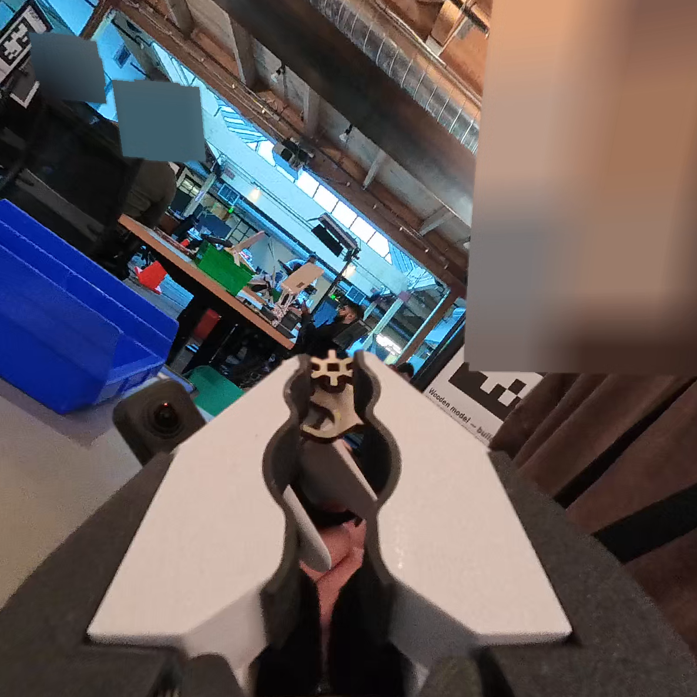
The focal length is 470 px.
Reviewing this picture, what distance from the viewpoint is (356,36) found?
3732mm

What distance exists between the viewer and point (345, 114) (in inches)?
173.48

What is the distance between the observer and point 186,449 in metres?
0.094

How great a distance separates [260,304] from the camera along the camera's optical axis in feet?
8.749

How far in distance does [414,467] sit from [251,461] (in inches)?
1.26

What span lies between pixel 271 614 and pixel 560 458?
265mm

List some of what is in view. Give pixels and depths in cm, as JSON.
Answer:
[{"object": "black-and-white marker", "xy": [488, 396], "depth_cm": 65.2}]

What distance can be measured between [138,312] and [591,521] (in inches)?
21.99

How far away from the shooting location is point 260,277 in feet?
10.313

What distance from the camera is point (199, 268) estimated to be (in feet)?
6.266

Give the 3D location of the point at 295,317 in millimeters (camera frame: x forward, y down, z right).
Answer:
(2416, -139, -275)

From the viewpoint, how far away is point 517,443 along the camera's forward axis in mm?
353

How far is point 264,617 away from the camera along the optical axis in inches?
2.54

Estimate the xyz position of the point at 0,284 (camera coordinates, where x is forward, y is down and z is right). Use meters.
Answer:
(0.402, -0.051, -0.294)
